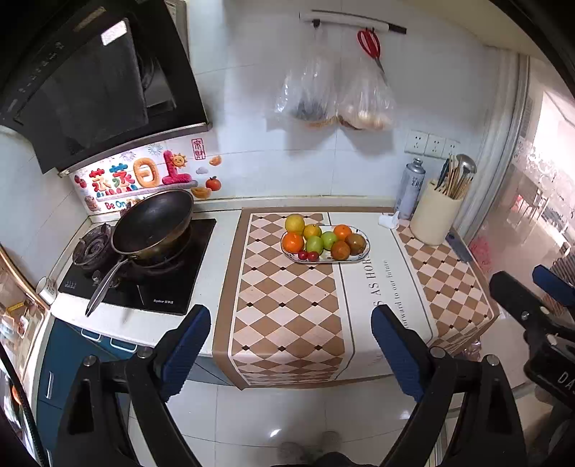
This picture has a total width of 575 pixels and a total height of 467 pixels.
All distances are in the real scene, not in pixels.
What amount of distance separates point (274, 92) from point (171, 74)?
304mm

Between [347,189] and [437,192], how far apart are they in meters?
0.34

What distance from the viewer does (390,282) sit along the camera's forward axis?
575mm

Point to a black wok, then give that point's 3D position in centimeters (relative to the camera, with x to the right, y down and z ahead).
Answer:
[153, 224], at (-47.9, -7.0, 66.4)

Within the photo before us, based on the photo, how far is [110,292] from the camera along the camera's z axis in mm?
536

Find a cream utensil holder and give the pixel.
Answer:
[435,217]

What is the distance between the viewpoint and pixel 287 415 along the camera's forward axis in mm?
875

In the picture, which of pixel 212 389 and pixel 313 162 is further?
pixel 212 389

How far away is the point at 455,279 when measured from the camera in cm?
56.4

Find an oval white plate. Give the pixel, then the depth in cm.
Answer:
(362, 257), 60.9 cm

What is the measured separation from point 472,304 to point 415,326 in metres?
0.25

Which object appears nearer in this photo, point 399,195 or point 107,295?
point 107,295

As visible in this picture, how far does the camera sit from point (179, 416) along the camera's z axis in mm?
821

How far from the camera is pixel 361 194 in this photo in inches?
31.85

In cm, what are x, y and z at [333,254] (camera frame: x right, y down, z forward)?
(12.1, 2.9, 59.9)

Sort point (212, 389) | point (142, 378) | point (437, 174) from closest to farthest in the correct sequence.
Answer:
point (142, 378), point (437, 174), point (212, 389)

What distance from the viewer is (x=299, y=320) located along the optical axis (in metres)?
0.51

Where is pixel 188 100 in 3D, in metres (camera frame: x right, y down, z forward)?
(-0.269, -0.385, 0.449)

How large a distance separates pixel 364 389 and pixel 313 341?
829 mm

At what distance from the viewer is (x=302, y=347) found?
0.46 metres

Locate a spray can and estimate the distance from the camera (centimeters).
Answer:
(410,189), 69.0 centimeters
